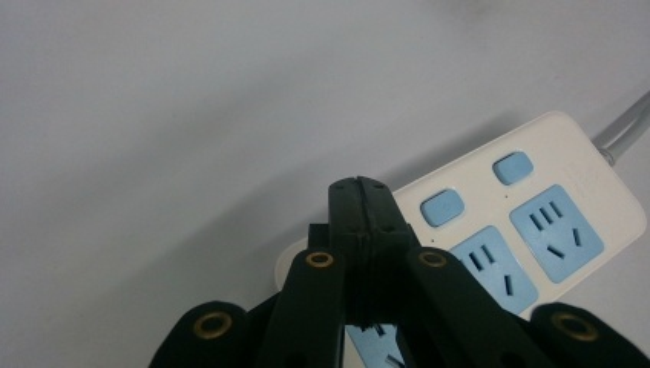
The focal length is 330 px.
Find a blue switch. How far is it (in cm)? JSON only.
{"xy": [512, 167], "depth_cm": 14.9}
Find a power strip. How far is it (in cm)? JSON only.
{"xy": [526, 207], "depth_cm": 14.5}
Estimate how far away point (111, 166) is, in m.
0.154
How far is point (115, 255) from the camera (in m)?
0.142
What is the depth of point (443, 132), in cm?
18.6
